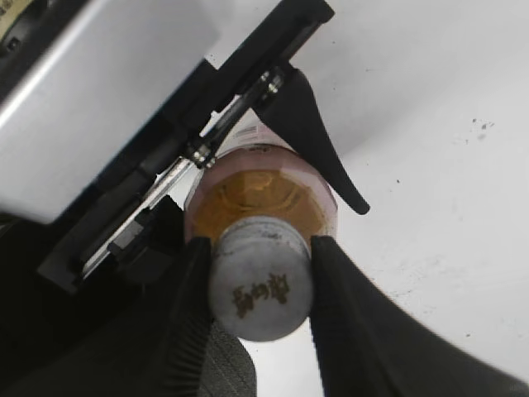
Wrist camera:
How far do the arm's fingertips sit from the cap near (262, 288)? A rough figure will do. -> 2 cm
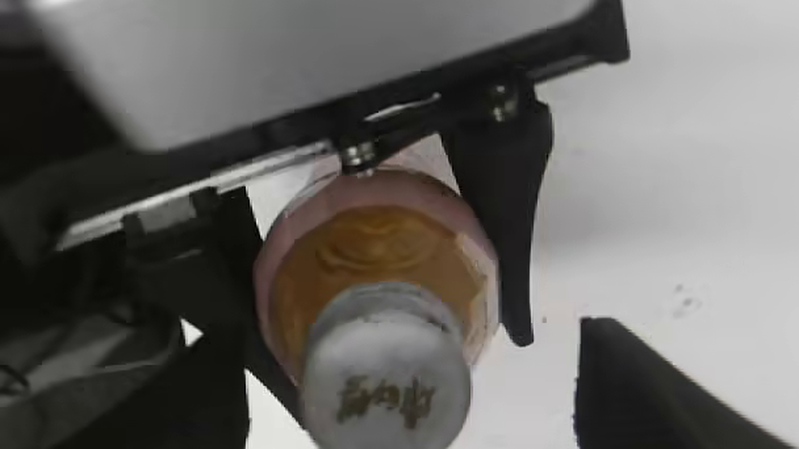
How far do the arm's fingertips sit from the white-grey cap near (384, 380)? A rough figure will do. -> 2 cm
